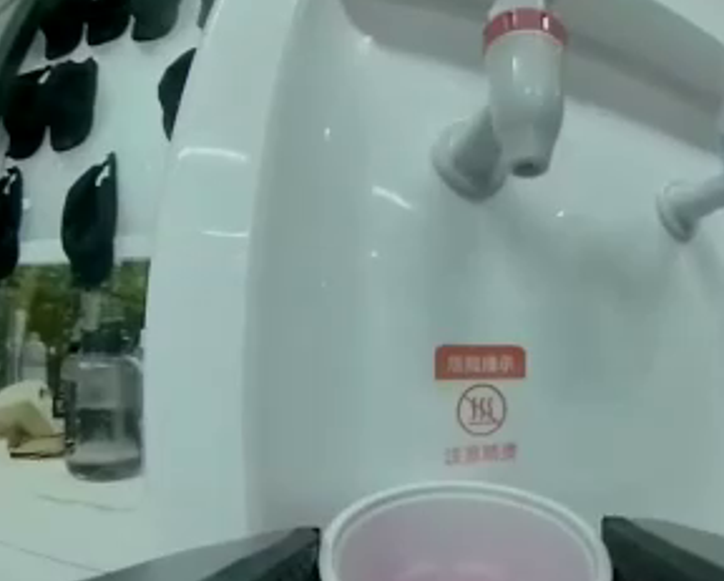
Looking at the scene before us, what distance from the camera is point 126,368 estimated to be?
1.723 ft

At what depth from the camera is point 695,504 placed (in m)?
0.121

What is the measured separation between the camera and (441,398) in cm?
12.6

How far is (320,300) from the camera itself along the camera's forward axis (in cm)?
12.5

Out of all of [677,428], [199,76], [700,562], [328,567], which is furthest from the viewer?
[677,428]

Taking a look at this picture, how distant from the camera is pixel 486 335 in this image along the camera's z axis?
130 millimetres

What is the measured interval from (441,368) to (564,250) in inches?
2.78

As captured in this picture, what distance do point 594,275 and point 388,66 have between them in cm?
11.9

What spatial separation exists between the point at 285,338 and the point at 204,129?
6.3 cm

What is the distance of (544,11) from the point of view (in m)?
0.089

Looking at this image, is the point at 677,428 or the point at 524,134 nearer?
the point at 524,134

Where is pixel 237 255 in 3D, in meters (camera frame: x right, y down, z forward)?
(-0.031, -0.009, 0.098)

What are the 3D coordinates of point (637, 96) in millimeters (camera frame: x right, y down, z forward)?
(134, -107, 155)

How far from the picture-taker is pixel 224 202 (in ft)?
0.328

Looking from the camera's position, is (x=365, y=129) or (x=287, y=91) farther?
(x=365, y=129)

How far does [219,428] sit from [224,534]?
1.10 inches

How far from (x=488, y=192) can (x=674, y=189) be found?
101 millimetres

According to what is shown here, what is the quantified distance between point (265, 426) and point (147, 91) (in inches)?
41.00

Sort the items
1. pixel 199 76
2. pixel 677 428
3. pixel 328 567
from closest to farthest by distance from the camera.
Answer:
pixel 328 567, pixel 199 76, pixel 677 428

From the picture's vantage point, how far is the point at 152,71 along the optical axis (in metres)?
0.870

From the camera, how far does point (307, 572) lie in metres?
0.082

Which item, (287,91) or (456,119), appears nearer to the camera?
(287,91)

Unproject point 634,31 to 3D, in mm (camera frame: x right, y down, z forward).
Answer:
(118, -129, 134)
